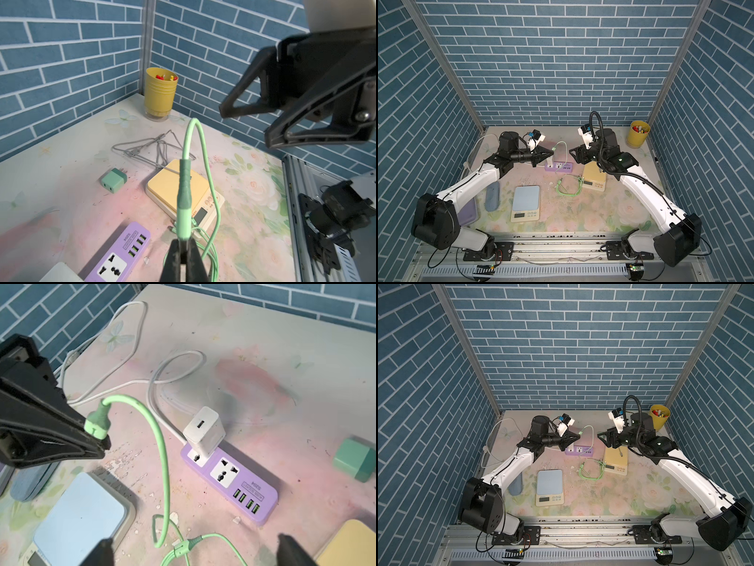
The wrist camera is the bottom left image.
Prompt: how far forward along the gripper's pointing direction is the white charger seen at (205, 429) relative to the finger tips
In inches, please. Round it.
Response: About 10 inches

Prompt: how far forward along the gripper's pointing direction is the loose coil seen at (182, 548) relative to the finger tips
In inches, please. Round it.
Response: About 7 inches

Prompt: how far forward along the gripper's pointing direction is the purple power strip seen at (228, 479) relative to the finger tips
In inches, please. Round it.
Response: About 9 inches

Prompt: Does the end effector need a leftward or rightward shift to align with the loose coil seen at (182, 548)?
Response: Left

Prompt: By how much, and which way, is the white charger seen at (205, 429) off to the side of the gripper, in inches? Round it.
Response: Right by 1 inch

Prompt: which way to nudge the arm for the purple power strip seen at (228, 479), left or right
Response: Right

